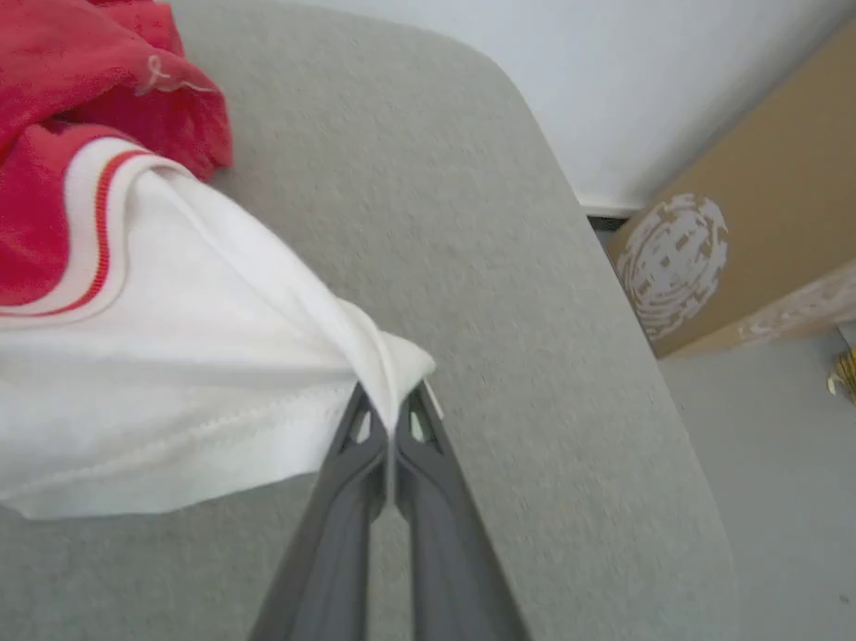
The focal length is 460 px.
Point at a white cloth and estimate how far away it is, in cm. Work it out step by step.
Position in the image: (147, 408)
Edge pixels: (5, 503), (306, 267)
Size in pixels = sqrt((306 - 5)^2 + (503 - 267)^2) = 382 px
Physical size: about 11.7 cm
Distance = focal length * physical size / size in pixels = 460 * 11.7 / 382 = 14.1 cm
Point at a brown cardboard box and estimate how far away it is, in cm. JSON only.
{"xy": [824, 213], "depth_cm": 50.9}
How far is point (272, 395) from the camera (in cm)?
14.2
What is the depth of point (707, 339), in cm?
67.7
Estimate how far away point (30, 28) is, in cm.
16.1
